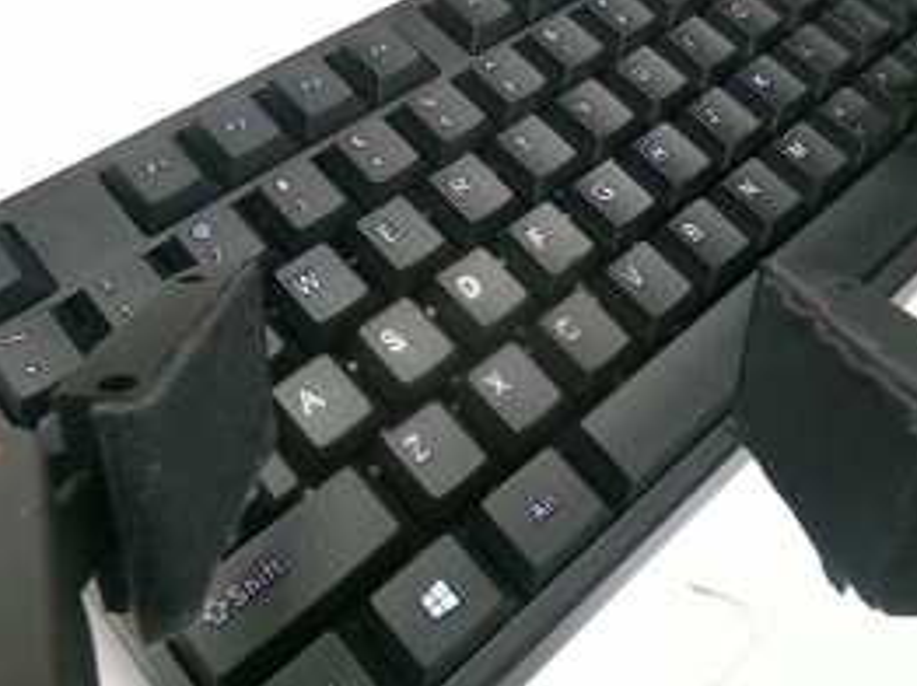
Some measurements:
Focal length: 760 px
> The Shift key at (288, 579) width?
roughly 0.018m
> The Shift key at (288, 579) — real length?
close to 0.038m
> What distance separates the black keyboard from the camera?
Depth: 0.162m.
